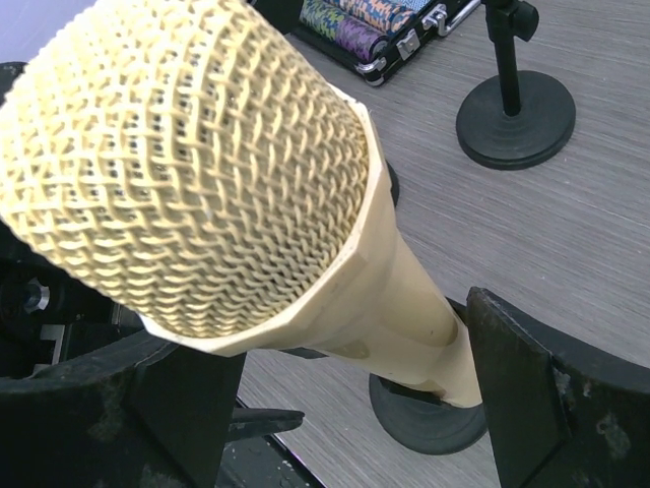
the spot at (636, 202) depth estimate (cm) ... 35.1
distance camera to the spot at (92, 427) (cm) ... 6.7
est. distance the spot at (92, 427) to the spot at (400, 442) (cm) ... 32.5
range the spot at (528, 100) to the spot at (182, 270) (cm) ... 43.8
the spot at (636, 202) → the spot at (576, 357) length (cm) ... 35.3
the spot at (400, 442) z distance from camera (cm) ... 34.8
